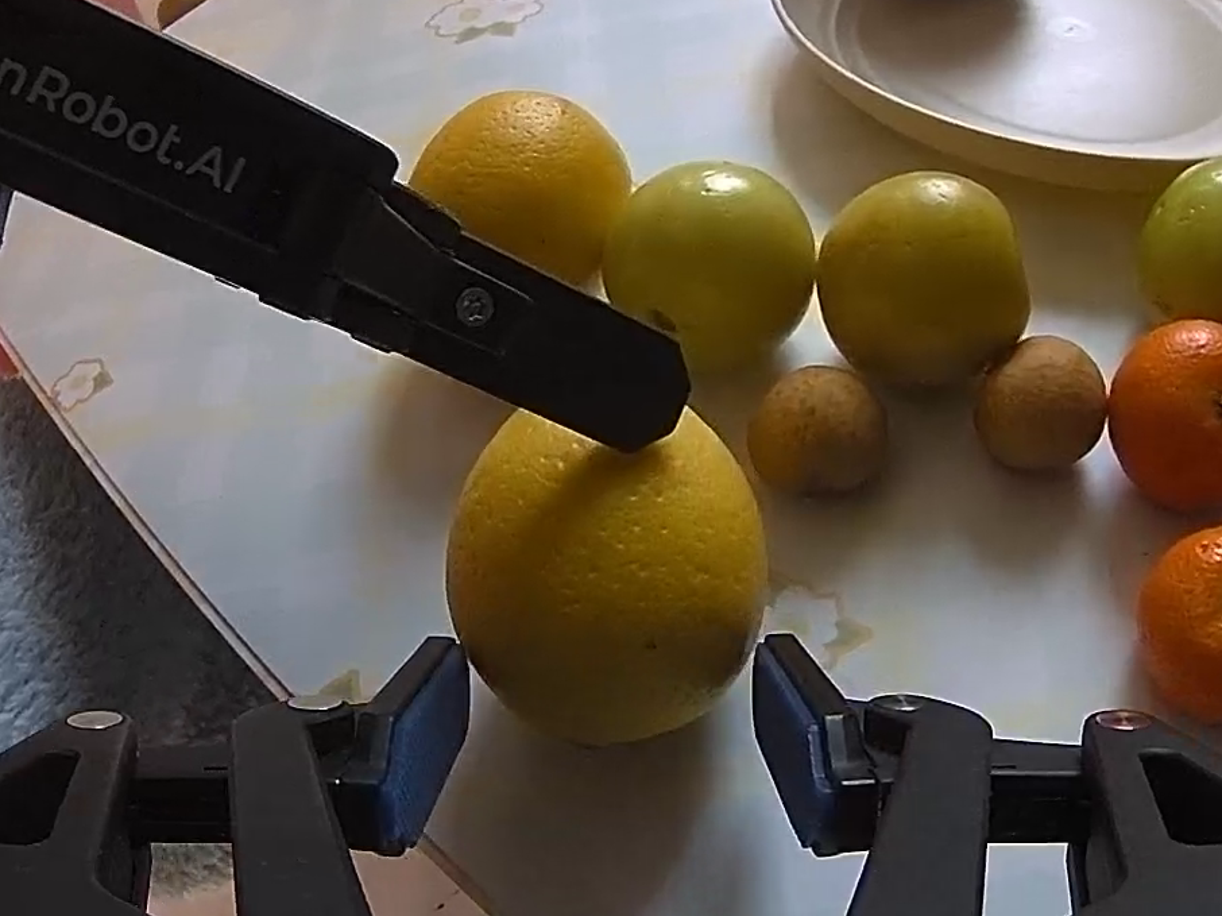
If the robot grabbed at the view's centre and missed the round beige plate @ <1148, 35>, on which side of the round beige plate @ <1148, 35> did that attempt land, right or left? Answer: Left
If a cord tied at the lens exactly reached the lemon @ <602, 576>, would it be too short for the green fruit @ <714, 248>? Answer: Yes
